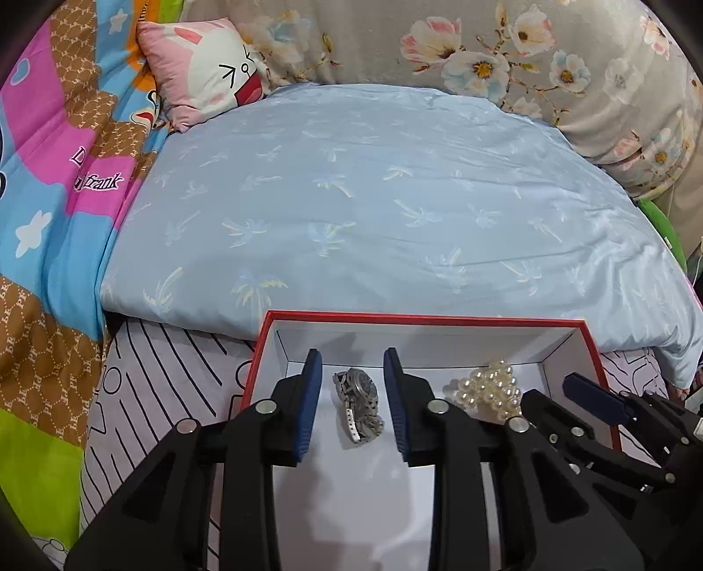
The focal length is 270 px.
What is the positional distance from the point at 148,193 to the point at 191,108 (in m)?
0.339

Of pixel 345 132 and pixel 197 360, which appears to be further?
pixel 345 132

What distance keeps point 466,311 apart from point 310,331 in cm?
11.5

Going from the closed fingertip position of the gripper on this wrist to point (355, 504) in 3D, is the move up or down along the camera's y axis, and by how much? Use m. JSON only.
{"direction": "down", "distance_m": 0.104}

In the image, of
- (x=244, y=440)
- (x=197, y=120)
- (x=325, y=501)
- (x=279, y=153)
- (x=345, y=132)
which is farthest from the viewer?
(x=197, y=120)

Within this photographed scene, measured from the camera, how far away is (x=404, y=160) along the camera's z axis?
1.139ft

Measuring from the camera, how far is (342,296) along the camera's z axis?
19.5 centimetres

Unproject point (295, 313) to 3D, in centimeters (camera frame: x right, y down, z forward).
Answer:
(-3.2, 1.6, 15.2)

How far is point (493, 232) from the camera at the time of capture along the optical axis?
25.5 centimetres

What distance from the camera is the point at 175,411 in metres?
0.156

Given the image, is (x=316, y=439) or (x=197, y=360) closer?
(x=316, y=439)

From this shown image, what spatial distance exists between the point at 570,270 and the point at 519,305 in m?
0.108

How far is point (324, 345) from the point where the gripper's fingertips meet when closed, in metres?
0.044

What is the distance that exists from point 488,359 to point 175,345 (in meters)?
0.254

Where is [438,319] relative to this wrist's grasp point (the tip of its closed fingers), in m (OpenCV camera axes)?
(0.051, -0.015, 0.020)

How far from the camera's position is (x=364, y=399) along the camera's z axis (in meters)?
0.168

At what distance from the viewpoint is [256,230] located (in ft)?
0.762

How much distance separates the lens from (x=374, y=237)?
23.7 cm

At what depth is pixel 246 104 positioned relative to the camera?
1.938 feet

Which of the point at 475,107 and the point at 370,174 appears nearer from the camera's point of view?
the point at 370,174

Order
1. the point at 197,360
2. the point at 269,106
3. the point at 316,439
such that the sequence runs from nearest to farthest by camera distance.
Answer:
the point at 316,439
the point at 197,360
the point at 269,106

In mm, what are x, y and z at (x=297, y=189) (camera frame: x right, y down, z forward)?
(-59, -105, 280)

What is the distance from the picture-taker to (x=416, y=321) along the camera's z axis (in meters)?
0.152

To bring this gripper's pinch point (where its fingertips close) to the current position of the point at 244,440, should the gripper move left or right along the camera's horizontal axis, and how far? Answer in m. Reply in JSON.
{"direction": "left", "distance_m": 0.029}

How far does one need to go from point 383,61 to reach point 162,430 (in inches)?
37.00

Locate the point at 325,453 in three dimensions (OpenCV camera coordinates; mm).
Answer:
(-17, 111, 152)

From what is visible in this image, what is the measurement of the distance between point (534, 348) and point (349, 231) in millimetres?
187
